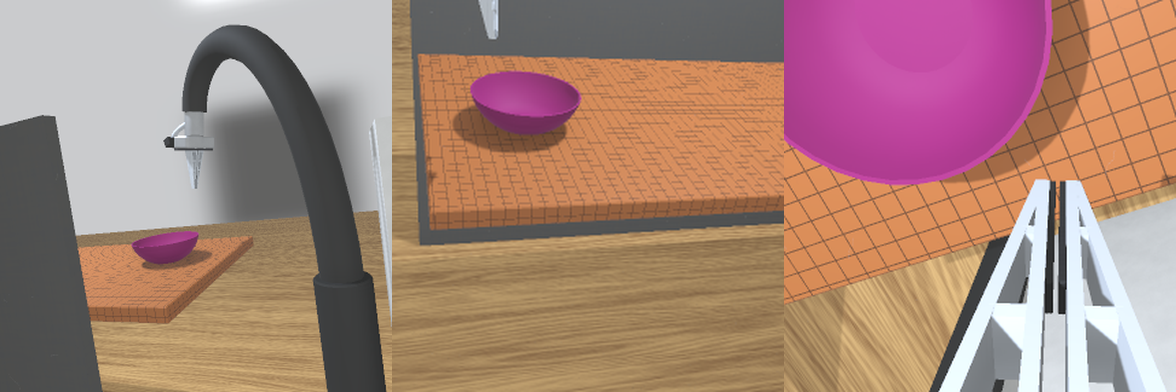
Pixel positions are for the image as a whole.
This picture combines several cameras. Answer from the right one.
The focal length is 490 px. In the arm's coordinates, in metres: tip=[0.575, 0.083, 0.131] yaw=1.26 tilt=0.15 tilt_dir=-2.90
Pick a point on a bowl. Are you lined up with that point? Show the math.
Bowl: pixel (881, 19)
Where the gripper would land: (1082, 66)
Gap right in the image: about -0.121 m
Gap up in the image: about 0.025 m
Image right, in the arm's axes = (cos(yaw), sin(yaw)) = (cos(1.26), sin(1.26)) = (0.306, 0.952)
Image up, in the arm's axes = (-sin(yaw), cos(yaw)) = (-0.952, 0.306)
Move = gap right * image right + gap up * image up = -0.121 * (0.306, 0.952) + 0.025 * (-0.952, 0.306) = (-0.061, -0.108) m
New position = tip + move = (0.575, 0.083) + (-0.061, -0.108) = (0.514, -0.025) m
Length of the move = sqrt((-0.061)^2 + (-0.108)^2) = 0.124 m
Lined up (within 0.02 m)? 0.124 >= 0.02, so no
